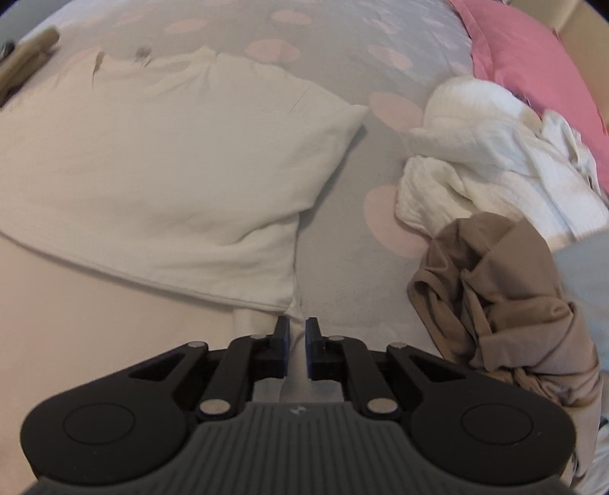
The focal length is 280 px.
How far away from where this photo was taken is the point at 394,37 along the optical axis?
390 millimetres

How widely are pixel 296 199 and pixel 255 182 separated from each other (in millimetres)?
37

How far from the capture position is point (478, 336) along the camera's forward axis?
0.160 m

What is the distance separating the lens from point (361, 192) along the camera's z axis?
237 mm

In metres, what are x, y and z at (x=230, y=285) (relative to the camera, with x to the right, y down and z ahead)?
(-0.045, 0.020, 0.186)

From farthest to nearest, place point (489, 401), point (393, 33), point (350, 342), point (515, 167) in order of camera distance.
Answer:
point (393, 33)
point (515, 167)
point (350, 342)
point (489, 401)

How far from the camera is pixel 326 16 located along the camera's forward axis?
0.388 m

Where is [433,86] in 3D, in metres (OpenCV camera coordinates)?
(0.200, -0.250, 0.331)

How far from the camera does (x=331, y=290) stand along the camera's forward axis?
0.201m

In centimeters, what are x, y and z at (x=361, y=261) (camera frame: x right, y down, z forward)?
(4.8, 0.4, 21.2)

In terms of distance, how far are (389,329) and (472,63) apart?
0.599 metres

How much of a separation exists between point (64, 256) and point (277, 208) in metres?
0.183

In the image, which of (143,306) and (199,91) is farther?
(199,91)

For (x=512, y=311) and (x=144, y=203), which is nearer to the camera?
(x=512, y=311)

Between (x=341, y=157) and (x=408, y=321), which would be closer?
(x=408, y=321)

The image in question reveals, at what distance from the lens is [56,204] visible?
191 millimetres

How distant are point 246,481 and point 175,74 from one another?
0.378 meters

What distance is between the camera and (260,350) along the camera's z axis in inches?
3.76

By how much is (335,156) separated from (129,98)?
9.73 inches

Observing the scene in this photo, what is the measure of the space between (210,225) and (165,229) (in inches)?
1.42

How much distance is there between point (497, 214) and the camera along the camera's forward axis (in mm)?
173

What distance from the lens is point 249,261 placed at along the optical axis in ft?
0.629

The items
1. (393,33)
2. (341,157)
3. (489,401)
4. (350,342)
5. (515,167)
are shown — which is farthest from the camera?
(393,33)
